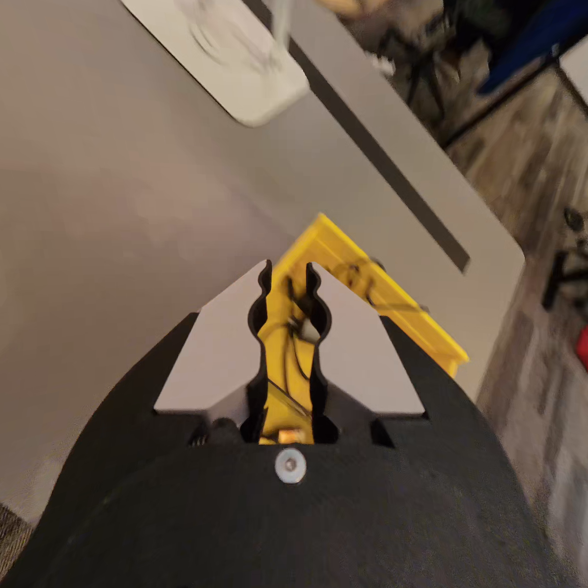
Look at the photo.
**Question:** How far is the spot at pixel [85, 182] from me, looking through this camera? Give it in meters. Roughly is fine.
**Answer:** Estimated at 0.26 m.

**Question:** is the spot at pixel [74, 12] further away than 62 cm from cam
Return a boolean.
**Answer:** False

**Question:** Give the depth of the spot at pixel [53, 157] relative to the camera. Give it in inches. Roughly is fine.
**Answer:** Depth: 10 in.

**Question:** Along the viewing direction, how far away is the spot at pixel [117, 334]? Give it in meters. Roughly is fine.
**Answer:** Roughly 0.24 m.

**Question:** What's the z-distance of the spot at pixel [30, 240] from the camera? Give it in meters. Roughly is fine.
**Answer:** Its depth is about 0.23 m.

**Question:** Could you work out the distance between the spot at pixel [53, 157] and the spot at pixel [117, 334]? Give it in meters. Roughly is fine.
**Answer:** Looks like 0.19 m.

